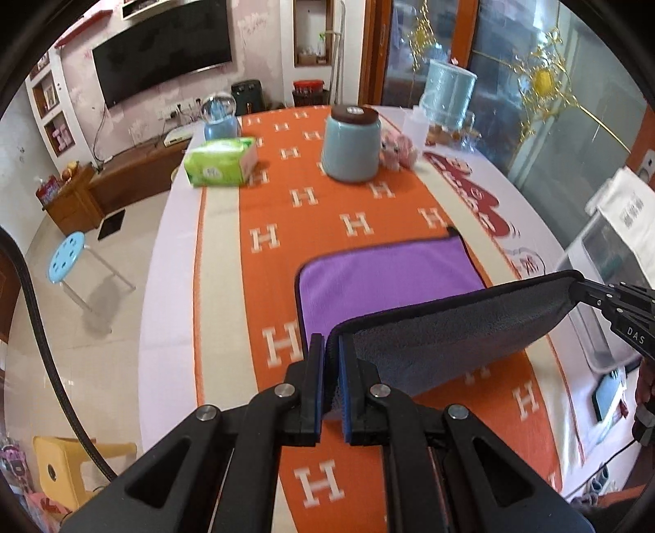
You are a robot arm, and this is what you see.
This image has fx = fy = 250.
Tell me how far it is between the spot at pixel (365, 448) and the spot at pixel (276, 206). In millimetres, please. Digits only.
394

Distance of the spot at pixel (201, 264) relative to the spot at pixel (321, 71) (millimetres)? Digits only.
1877

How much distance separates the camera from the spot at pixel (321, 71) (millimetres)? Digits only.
1425

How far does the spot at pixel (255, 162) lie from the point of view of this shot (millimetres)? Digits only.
497

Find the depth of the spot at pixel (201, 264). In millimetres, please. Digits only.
357

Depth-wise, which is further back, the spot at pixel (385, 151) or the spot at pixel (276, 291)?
spot at pixel (385, 151)

